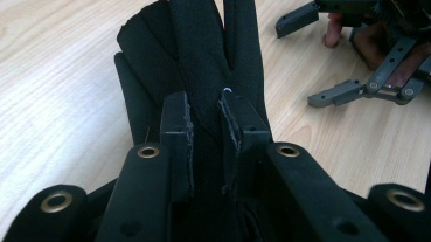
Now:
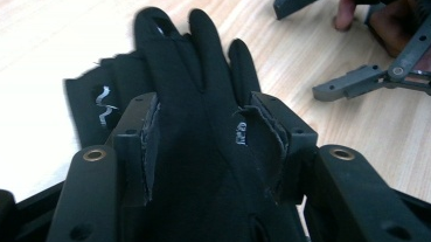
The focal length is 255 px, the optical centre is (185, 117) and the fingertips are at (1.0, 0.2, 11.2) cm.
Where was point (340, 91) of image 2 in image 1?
[329, 100]
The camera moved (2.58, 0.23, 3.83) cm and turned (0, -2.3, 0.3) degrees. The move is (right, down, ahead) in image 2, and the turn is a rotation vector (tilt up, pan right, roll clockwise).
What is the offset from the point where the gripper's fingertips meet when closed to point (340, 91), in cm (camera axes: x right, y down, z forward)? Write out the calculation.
Same point in image 1: (329, 100)
Lens distortion: small
Corrected for the turn = (329, 100) rotated by (0, 2.3, -0.3) degrees = (343, 99)
Shift in y = 99 − 91 = 8 px, too small to triangulate
Depth ≈ 17.1 cm
Right of the camera = (x − centre x) × depth ÷ focal length = (340 − 185) × 17.1 ÷ 255 = 10.4 cm
Down from the camera = (y − centre y) × depth ÷ focal length = (91 − 117) × 17.1 ÷ 255 = -1.7 cm
From the fingertips = (right, down, depth) − fingertips = (10.4, -1.7, 17.1) − (1.0, 0.2, 11.2) = (9.4, -1.9, 5.9) cm
Between the fingers? no
